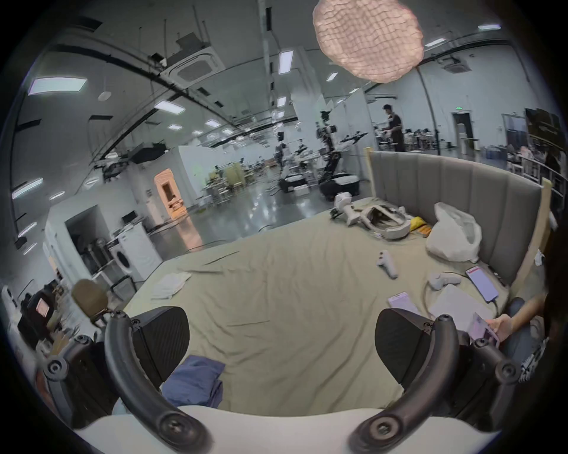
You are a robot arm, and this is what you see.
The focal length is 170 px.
Camera distance of the surface at (258, 98)? In m, please.
Answer: approx. 6.39 m
Quick check: how far is the surface at (240, 114) from the surface at (271, 160)? In m, please.
Answer: approx. 2.82 m
How far off is the surface at (250, 100) from the surface at (192, 156)? In m, please.
Answer: approx. 3.78 m
What's the as-the-crow-flies distance from the surface at (207, 111) to the surface at (334, 314)? In m, please.
Answer: approx. 8.04 m
What distance separates the surface at (334, 314) from the camera? In m, please.
Answer: approx. 0.47 m
what's the gap in depth from the surface at (207, 111) to the surface at (240, 114)
In m, please.
Answer: approx. 1.07 m
